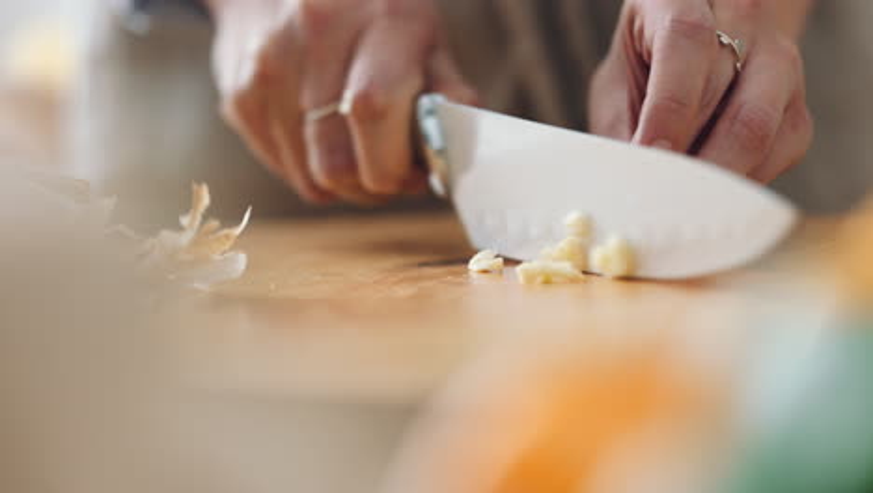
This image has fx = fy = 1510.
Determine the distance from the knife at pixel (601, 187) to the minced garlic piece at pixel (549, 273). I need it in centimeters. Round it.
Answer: 4 centimeters
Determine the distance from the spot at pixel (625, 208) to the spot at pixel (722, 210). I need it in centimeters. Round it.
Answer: 5 centimeters
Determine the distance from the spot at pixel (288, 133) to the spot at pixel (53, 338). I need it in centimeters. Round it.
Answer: 46 centimeters
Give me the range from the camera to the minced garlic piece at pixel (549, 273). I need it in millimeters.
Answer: 590 millimeters
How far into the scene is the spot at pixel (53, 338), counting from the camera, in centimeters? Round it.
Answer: 38 centimeters
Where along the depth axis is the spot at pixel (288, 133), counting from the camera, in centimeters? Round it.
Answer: 83 centimeters
